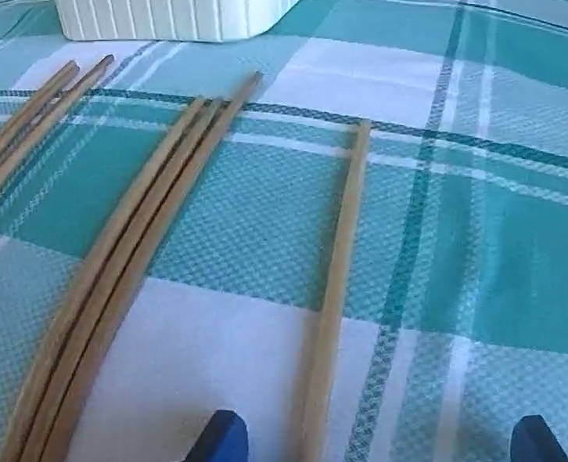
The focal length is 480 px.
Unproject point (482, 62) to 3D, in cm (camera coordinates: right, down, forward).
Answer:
(10.5, -9.7, 24.0)

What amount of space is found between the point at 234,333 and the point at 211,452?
50 millimetres

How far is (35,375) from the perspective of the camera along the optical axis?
0.129 metres

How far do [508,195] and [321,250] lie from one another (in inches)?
3.02

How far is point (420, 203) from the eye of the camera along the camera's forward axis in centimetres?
17.0

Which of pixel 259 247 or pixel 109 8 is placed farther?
pixel 109 8

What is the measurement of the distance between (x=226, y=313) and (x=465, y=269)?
0.078 metres

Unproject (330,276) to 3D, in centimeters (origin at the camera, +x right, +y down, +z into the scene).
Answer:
(1.4, 1.4, 14.9)

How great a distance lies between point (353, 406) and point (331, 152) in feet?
0.344

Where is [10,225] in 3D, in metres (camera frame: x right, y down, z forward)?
(-0.115, -0.006, 0.178)

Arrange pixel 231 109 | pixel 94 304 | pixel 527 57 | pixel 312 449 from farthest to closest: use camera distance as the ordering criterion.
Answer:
pixel 527 57 → pixel 231 109 → pixel 94 304 → pixel 312 449

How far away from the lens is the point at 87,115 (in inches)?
8.84

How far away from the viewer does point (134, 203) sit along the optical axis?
0.176 m

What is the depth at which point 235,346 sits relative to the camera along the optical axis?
0.450 ft

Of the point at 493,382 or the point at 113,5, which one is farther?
the point at 113,5

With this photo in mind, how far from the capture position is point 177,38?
269mm

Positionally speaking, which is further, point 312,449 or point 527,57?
point 527,57

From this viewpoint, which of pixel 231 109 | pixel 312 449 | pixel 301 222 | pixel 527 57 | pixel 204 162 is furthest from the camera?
pixel 527 57

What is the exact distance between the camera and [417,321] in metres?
0.138

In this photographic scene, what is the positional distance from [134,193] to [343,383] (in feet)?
0.350

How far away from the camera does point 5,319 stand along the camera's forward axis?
0.148 m

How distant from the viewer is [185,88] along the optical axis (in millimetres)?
231

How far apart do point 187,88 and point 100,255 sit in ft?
0.352
